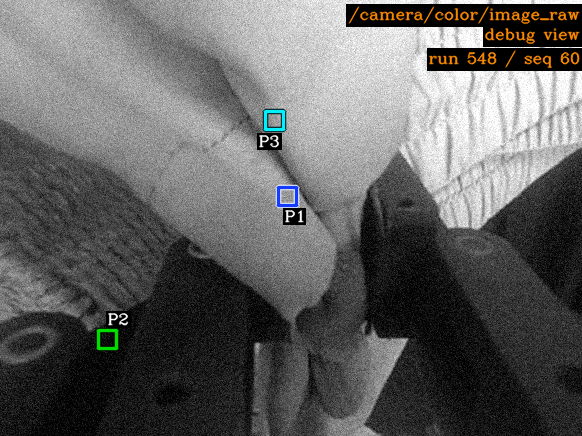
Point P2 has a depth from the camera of 68 mm.
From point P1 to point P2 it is 34 mm.
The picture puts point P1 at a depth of 76 mm.
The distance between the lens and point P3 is 71 mm.
